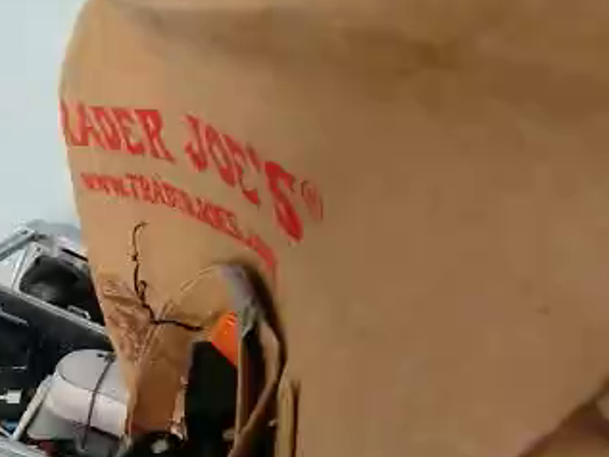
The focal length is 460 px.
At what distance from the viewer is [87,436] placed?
47.2 cm

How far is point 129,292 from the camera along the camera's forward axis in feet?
0.76

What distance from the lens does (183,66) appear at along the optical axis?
0.464 feet

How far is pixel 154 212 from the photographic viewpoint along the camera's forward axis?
0.19 metres

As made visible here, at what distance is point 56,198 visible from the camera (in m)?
0.84

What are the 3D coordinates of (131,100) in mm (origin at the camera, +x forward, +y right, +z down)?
(169, -65, -48)

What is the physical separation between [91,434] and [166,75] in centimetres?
46.7

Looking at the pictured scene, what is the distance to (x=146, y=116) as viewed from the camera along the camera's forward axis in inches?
6.52

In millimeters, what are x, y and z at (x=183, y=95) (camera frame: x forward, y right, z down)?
(146, -39, -42)

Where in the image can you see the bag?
(475,137)

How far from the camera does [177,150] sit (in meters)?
0.16

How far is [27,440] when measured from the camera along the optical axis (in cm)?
47.7

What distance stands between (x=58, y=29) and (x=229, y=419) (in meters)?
0.87

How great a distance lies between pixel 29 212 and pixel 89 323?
0.39 meters
